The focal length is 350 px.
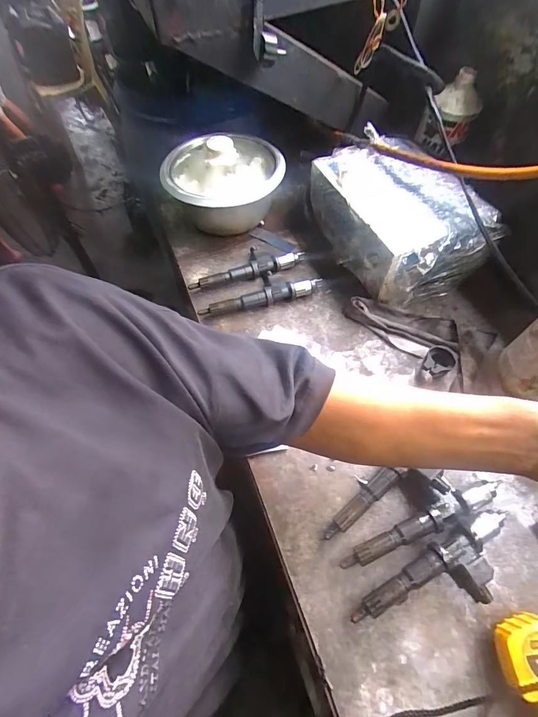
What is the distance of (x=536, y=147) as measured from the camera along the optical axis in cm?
52.5

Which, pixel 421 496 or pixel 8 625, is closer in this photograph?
pixel 8 625

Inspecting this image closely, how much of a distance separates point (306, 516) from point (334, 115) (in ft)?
2.262

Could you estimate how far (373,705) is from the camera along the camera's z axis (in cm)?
34.6

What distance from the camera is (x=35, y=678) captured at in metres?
0.142

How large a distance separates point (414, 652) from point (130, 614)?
1.099 feet

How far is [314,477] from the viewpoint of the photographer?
0.453m

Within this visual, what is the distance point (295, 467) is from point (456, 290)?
0.409 meters

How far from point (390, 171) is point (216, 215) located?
30.0 cm

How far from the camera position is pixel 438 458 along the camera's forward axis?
11.70 inches

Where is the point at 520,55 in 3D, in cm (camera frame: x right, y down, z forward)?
(36.1, -43.5, 50.2)

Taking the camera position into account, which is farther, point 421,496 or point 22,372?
point 421,496

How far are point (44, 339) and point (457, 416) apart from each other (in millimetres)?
291

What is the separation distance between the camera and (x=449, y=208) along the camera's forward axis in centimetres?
53.4

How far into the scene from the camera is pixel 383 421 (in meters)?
0.306

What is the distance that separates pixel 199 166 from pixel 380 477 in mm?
632

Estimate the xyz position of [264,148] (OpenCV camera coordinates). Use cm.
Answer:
(-0.9, -40.1, 66.6)

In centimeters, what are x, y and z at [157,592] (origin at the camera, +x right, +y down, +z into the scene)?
(-6.4, 13.4, 20.4)

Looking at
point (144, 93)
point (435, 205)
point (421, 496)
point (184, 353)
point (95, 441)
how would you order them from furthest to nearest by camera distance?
point (144, 93)
point (435, 205)
point (421, 496)
point (184, 353)
point (95, 441)

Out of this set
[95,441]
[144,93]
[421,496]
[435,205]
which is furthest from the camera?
[144,93]

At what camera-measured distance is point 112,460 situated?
19.0 cm

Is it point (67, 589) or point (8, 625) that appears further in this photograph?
point (67, 589)

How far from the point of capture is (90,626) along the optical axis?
16.2cm
